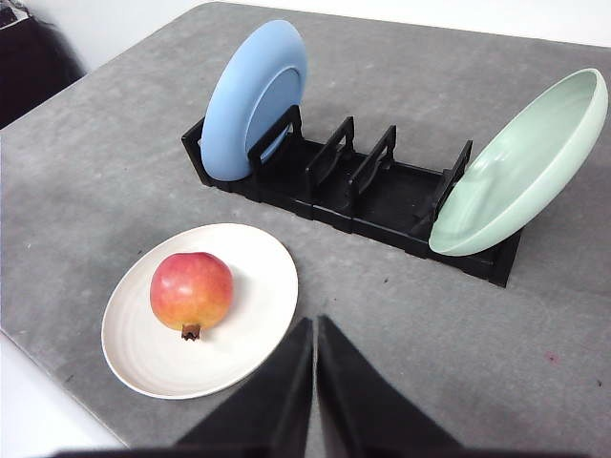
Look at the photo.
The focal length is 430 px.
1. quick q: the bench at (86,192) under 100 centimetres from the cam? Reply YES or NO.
YES.
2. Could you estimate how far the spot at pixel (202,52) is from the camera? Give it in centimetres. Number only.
85.9
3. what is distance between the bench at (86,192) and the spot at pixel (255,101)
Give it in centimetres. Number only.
32.4
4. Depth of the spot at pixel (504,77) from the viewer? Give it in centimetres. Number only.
64.2
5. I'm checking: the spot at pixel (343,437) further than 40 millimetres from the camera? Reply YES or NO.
YES.
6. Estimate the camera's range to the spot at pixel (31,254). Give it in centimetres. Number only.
55.4
